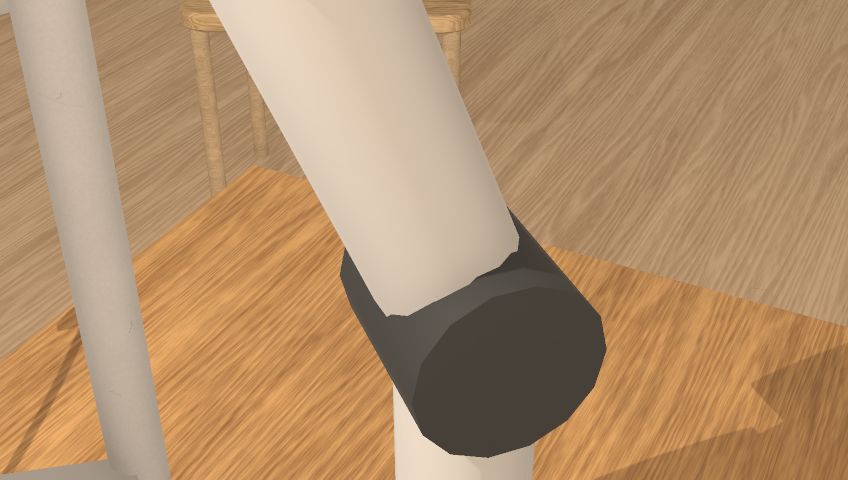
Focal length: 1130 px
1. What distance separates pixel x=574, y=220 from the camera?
Somewhere near 2.05 meters.
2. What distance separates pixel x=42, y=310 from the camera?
Somewhere near 1.84 meters.
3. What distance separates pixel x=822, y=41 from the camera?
Somewhere near 2.71 meters.
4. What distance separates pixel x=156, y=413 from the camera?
Somewhere near 0.30 meters.
